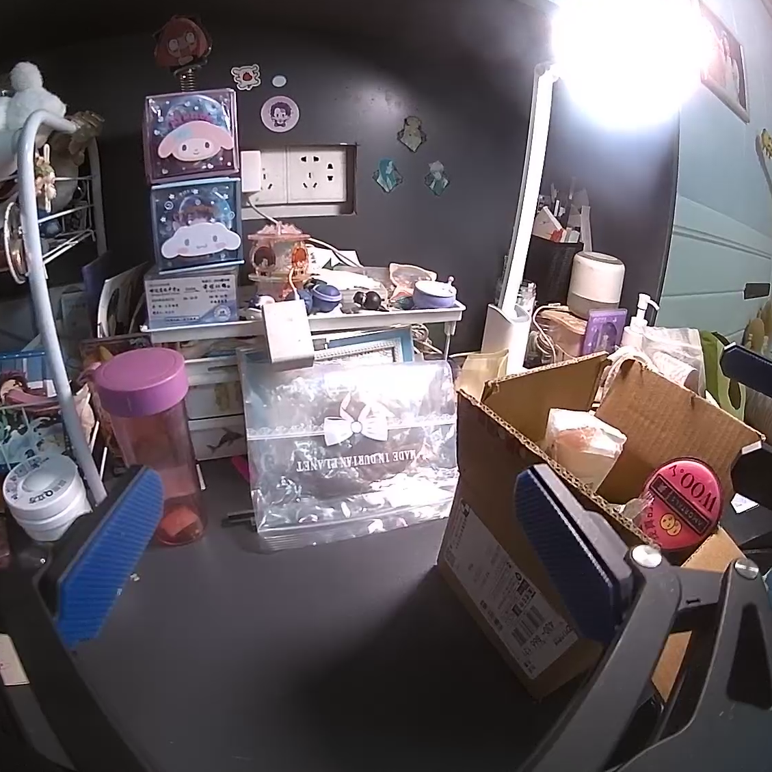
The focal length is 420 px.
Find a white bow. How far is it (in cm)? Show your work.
Pixel: (369, 424)
Endpoints: (324, 421), (387, 416)
Size in the image = √((387 - 324)² + (421 - 416)²) = 63 px
Actual size ≈ 6.4 cm
Distance = focal length × actual size / size in the image = 420 × 6.4 / 63 = 42.7 cm
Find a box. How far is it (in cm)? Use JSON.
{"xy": [198, 298], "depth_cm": 39.0}
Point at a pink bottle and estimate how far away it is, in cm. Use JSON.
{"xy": [141, 388], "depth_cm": 25.7}
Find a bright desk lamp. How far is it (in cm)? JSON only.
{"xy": [632, 51], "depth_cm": 26.6}
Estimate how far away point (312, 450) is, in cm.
37.9
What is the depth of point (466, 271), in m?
0.643
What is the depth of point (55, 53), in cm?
33.8
